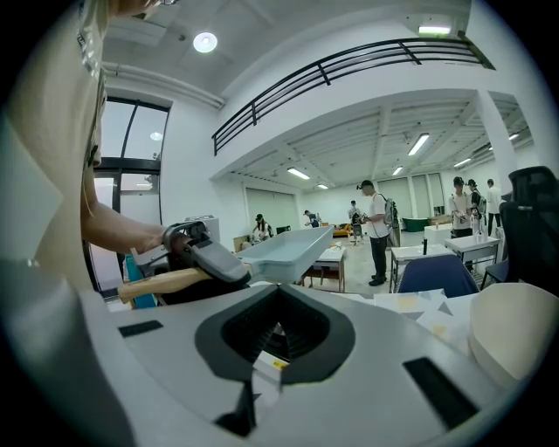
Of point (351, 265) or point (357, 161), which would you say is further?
point (357, 161)

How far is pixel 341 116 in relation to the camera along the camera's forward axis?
144.2cm

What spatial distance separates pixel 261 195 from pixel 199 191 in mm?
2276

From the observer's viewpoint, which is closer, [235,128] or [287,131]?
[287,131]

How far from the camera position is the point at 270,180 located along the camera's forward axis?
4937 mm

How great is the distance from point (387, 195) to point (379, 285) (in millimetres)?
4169

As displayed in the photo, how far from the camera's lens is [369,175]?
4.817 meters

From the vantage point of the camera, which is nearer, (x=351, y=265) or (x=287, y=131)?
(x=287, y=131)

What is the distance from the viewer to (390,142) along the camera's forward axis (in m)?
2.321

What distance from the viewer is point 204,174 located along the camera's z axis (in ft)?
9.911

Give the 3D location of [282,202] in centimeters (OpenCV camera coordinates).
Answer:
(14.7, -80.3, 569.7)

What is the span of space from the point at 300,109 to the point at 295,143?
3.144 feet

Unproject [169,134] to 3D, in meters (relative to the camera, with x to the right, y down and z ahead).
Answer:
(-2.638, -2.097, 2.258)

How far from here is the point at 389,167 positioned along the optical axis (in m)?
3.862

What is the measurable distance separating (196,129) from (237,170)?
5.375 ft

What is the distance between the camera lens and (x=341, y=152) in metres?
3.009

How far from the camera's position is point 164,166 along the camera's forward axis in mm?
2265
